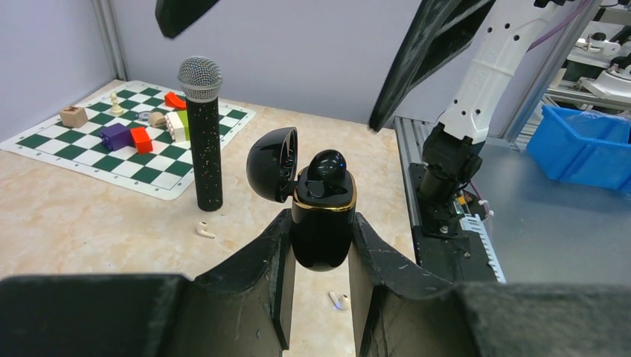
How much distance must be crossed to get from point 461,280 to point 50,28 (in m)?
0.869

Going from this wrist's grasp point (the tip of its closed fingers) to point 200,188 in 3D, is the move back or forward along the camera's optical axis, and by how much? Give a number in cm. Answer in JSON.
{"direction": "forward", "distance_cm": 32.5}

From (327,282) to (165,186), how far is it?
1.009ft

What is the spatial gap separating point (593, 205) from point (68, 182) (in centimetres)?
98.2

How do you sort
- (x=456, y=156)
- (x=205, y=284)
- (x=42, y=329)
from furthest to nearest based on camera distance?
(x=456, y=156), (x=205, y=284), (x=42, y=329)

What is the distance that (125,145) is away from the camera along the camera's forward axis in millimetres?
587

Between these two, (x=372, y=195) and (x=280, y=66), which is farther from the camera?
(x=280, y=66)

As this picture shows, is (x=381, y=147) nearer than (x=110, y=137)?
No

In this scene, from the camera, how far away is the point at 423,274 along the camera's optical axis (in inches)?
3.07

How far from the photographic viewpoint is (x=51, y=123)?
609 mm

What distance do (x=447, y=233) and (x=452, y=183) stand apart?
8.3 cm

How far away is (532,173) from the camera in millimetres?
726

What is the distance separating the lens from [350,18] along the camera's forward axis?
703 millimetres

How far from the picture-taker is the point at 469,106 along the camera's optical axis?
1.521 feet

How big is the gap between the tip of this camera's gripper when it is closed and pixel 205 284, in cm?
8.4

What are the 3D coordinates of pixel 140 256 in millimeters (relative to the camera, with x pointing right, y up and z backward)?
(-238, -103, -421)

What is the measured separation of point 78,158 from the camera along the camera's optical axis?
0.547 m

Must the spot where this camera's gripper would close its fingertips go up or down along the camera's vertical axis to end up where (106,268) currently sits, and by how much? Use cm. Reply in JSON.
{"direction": "down", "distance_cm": 9.5}

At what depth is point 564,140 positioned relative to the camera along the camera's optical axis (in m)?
0.683

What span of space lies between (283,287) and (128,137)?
1.991ft

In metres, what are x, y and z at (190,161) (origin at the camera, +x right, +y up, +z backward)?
(-0.236, 0.031, -0.584)

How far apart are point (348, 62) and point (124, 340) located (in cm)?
79.2

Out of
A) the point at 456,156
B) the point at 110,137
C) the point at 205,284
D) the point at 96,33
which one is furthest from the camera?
the point at 96,33

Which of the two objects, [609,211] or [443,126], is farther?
[609,211]

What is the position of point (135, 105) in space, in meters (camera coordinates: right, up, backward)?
(-0.408, 0.160, -0.704)

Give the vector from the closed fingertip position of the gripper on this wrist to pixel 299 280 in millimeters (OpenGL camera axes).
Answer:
(-28, -117, -281)

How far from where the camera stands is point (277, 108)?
2.791ft
